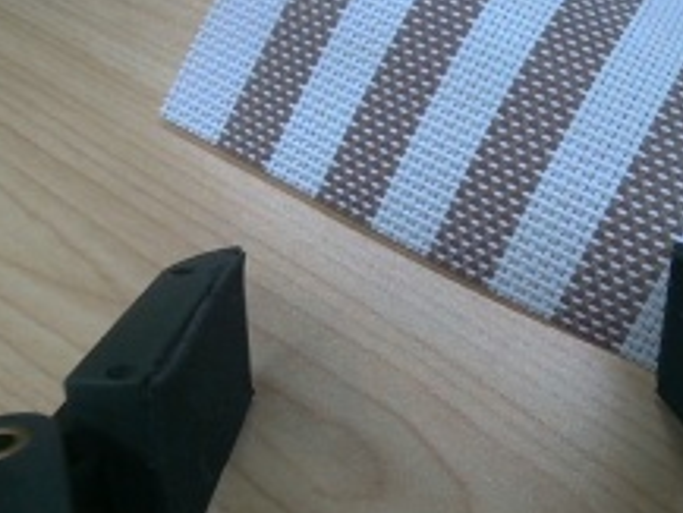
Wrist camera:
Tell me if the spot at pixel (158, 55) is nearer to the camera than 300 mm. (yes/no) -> Yes.
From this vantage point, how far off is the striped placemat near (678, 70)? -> Around 125 mm.
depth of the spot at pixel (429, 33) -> Around 130 mm.
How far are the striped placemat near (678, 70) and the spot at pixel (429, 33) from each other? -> Around 48 mm.
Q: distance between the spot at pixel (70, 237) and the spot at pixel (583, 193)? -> Around 90 mm.
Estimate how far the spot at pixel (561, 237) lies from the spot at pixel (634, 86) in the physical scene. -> Around 34 mm.
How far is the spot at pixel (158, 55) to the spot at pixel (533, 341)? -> Around 95 mm.
